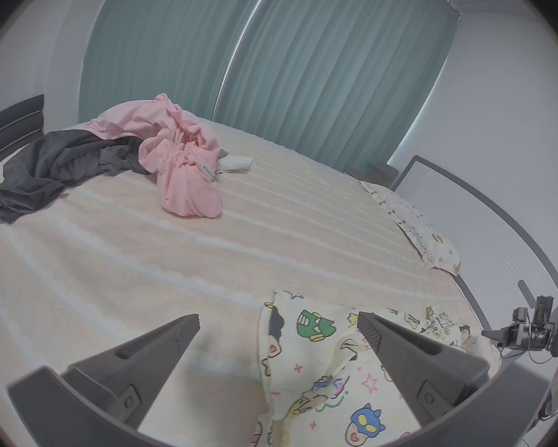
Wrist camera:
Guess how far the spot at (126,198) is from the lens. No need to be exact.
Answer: 22 centimetres
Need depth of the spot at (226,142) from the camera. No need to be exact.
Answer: 68 centimetres
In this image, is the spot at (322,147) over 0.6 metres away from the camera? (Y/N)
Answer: Y
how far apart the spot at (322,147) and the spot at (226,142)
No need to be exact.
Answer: 102 centimetres
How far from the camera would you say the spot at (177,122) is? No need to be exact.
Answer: 27 centimetres
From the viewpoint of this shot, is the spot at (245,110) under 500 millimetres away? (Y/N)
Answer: N
